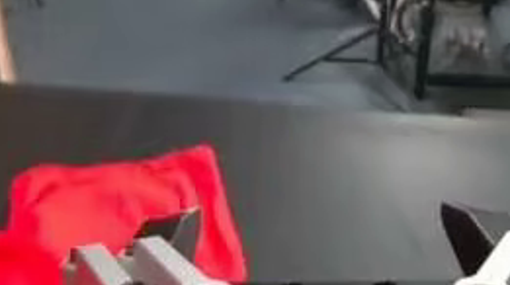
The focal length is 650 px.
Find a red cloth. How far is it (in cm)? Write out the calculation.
Pixel: (79, 203)
Opposite edges: (11, 188), (230, 216)
Apparent size = √((230 − 11)² + (216 − 188)²) = 221 px
Actual size ≈ 15.0 cm
Distance = focal length × actual size ÷ apparent size = 650 × 15.0 ÷ 221 = 44.1 cm
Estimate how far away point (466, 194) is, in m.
0.464
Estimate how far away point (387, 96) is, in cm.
238.4
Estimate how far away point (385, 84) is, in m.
2.472
